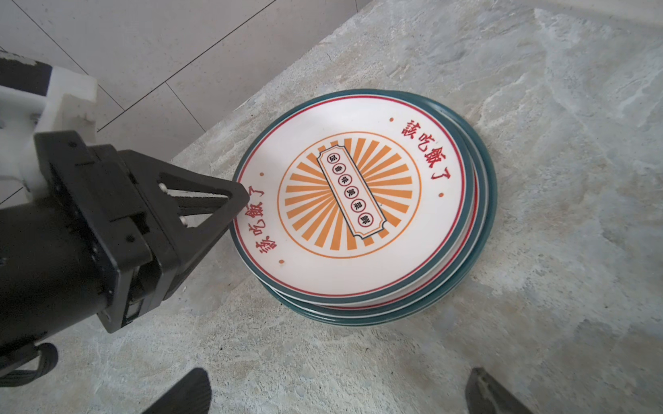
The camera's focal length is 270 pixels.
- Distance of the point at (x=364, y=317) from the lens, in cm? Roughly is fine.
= 16
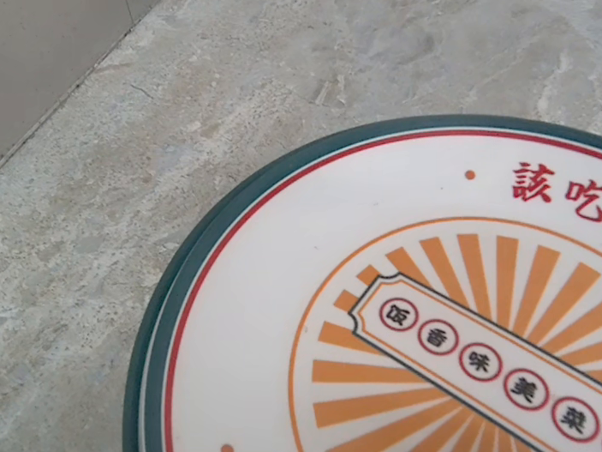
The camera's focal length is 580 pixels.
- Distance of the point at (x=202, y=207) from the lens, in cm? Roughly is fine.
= 25
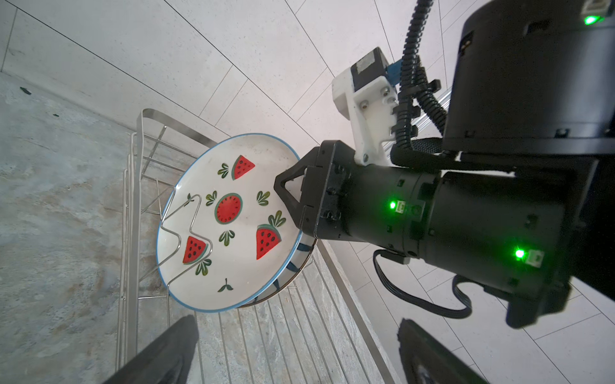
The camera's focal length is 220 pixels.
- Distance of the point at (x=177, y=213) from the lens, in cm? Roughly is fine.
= 28
